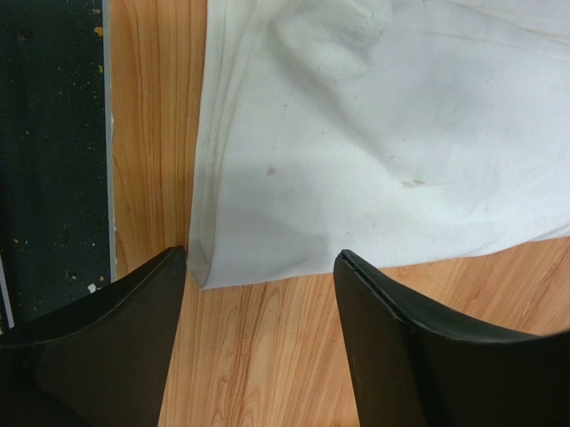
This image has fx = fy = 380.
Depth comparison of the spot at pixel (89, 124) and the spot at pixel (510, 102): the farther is the spot at pixel (510, 102).
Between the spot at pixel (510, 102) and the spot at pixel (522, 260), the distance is 6.5 in.
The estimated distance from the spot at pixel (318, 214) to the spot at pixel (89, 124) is 3.7 in.
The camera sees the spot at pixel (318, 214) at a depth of 6.5 in.
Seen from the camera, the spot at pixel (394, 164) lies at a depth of 6.8 in.
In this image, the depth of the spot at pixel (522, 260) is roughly 12.2 in.
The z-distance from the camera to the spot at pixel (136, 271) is 4.4 in.
